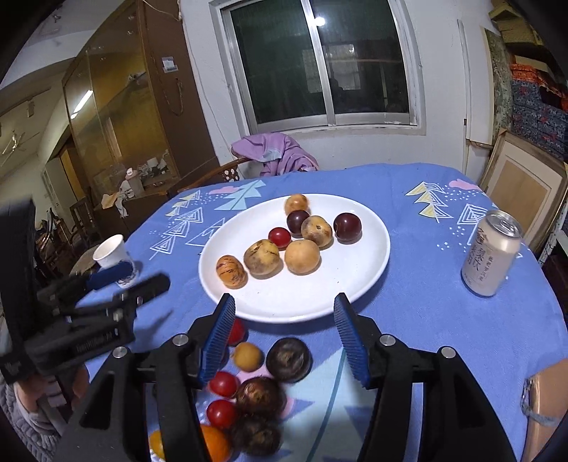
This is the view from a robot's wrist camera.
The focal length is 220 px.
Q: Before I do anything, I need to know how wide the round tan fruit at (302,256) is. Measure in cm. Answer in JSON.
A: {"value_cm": 4.4}
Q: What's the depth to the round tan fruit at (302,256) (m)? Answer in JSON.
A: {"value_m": 0.261}
